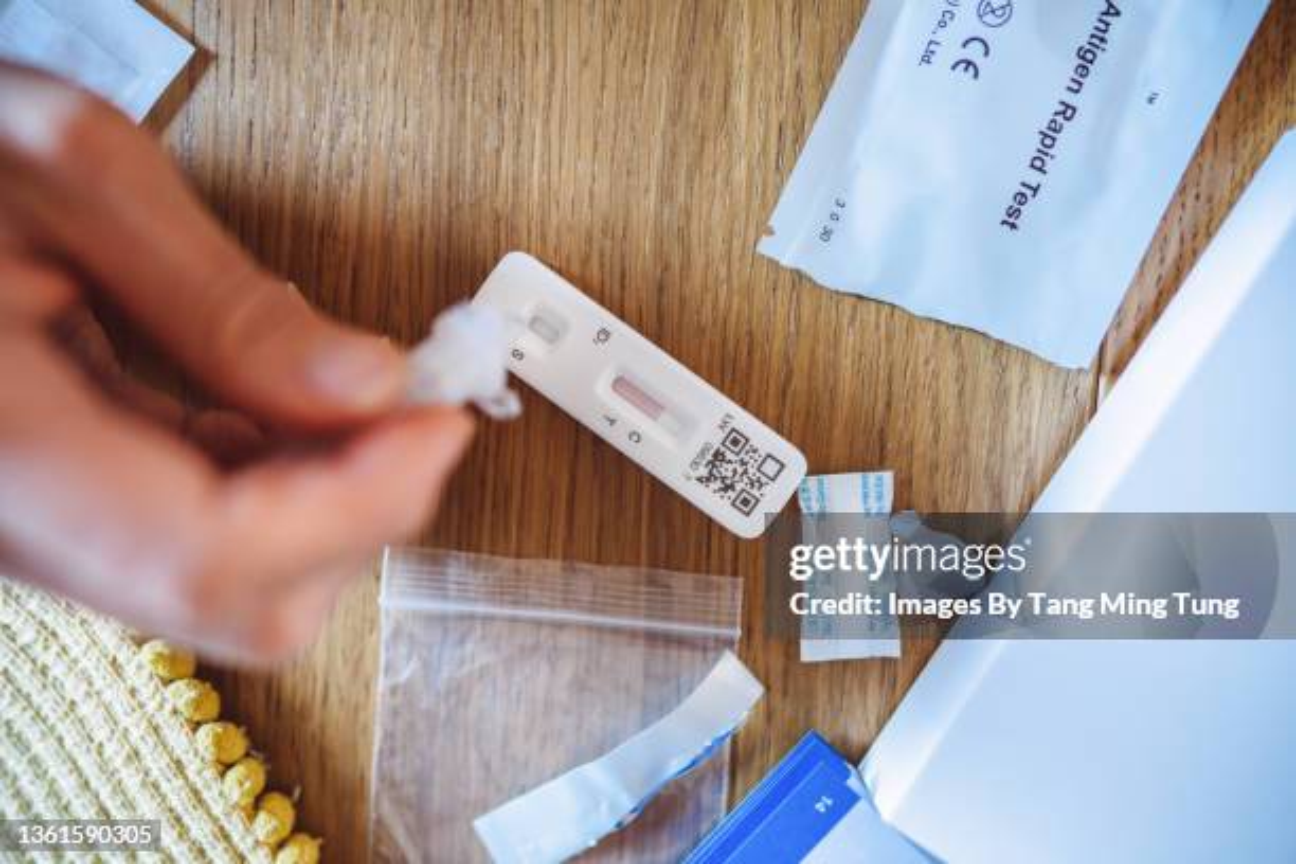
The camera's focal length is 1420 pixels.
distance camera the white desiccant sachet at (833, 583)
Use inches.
11.0

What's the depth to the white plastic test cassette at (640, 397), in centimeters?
27.0

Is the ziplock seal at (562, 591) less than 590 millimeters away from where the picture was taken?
yes

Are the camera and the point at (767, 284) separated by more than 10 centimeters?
yes

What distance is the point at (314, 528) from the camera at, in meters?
0.173

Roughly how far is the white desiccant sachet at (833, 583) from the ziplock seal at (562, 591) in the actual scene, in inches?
2.1

